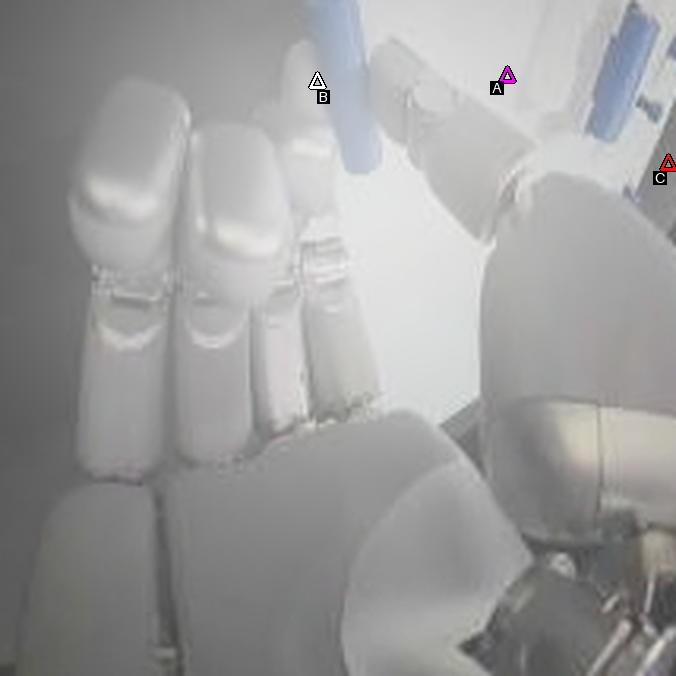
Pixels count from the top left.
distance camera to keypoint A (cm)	15
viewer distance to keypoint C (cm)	40
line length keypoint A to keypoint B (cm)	10
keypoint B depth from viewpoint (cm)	11
